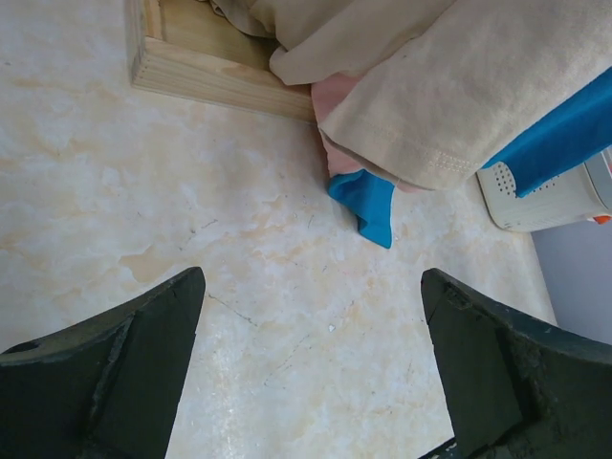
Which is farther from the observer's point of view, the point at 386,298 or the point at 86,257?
the point at 386,298

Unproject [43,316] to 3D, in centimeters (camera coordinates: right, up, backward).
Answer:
(-18.7, -6.0, -25.8)

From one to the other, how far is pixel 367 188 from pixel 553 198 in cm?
36.8

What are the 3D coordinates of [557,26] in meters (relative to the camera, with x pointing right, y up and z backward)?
(0.106, 0.087, -0.158)

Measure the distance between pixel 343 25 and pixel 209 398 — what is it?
0.310 m

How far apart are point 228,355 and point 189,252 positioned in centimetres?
9.7

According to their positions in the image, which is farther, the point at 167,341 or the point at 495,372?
the point at 167,341

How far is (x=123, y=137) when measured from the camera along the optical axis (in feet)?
1.069

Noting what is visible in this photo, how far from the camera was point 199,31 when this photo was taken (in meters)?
0.397

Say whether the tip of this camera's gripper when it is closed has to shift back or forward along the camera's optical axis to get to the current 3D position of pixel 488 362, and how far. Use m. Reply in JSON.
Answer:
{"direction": "back", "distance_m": 0.056}

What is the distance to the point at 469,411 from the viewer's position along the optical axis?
10.4 cm

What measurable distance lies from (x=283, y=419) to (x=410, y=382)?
18.6cm

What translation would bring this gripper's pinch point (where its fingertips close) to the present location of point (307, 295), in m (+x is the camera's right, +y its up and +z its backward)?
(-0.005, -0.051, -0.249)

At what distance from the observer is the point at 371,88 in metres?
0.219

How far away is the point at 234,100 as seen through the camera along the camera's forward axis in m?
0.392

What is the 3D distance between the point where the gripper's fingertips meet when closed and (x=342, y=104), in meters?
0.128

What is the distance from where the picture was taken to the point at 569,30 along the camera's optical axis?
0.512 feet

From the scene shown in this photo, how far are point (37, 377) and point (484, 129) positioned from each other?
193mm

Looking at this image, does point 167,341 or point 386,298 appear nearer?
point 167,341

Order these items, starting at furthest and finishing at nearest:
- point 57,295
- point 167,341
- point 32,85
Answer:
point 32,85 > point 57,295 > point 167,341

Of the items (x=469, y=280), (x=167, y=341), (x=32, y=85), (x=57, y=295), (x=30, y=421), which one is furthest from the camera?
(x=469, y=280)

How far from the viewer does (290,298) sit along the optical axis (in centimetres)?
38.5

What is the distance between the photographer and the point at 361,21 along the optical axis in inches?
10.03

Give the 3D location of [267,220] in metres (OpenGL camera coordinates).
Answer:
(-0.046, 0.010, -0.394)

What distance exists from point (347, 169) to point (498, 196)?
0.408 metres

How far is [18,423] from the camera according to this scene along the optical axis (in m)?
0.059

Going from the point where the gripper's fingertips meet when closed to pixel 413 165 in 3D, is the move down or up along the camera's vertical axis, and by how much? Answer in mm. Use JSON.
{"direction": "up", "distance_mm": 54}
